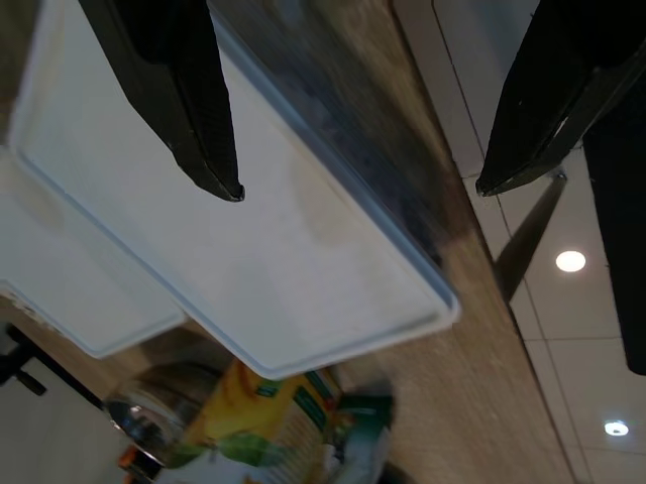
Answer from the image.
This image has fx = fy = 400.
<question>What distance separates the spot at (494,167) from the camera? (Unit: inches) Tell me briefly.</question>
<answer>Looks like 4.0 inches.</answer>
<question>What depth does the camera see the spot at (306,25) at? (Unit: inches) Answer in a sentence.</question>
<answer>The depth is 7.0 inches.</answer>
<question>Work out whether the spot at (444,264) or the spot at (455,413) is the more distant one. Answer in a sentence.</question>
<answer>The spot at (455,413), it's more distant.</answer>
